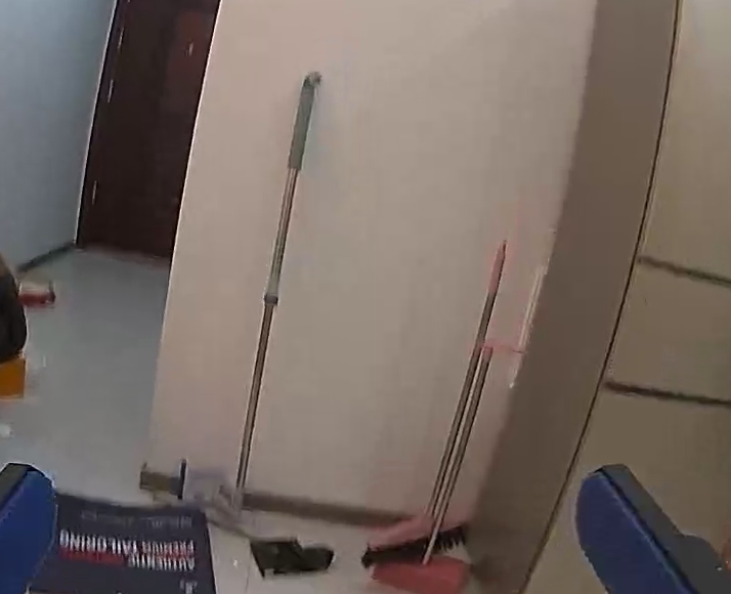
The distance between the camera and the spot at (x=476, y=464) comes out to 6 feet.
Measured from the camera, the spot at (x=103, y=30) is 12 feet away.
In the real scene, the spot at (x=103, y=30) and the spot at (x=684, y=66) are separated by 12 feet, point to point.
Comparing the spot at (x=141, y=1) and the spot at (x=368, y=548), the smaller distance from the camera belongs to the spot at (x=368, y=548).
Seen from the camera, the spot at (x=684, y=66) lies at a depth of 3 feet.
